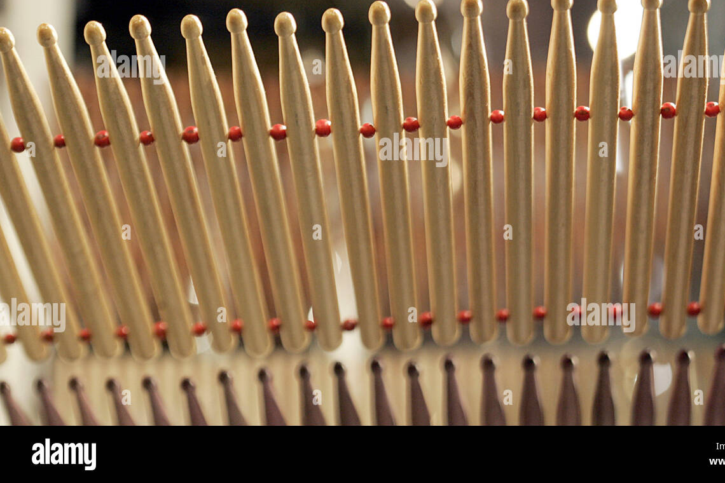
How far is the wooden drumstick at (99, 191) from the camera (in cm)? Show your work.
Opposite edges: (44, 24), (148, 358)
True size: about 7.6 cm
Size in pixels = sqrt((148 - 44)^2 + (358 - 24)^2) = 350 px
Focal length: about 1770 px
Depth = focal length * true size / size in pixels = 1770 * 7.6 / 350 = 38.4 cm
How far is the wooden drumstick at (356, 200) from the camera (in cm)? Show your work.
Opposite edges: (330, 9), (374, 349)
True size: about 7.4 cm
Size in pixels = sqrt((374 - 330)^2 + (349 - 9)^2) = 343 px
Depth = focal length * true size / size in pixels = 1770 * 7.4 / 343 = 38.2 cm
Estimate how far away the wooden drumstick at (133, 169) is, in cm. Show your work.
Opposite edges: (91, 22), (186, 355)
True size: about 7.5 cm
Size in pixels = sqrt((186 - 91)^2 + (355 - 22)^2) = 346 px
Depth = focal length * true size / size in pixels = 1770 * 7.5 / 346 = 38.4 cm
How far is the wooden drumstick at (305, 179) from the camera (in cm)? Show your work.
Opposite edges: (283, 11), (334, 350)
True size: about 7.4 cm
Size in pixels = sqrt((334 - 283)^2 + (350 - 11)^2) = 343 px
Depth = focal length * true size / size in pixels = 1770 * 7.4 / 343 = 38.2 cm
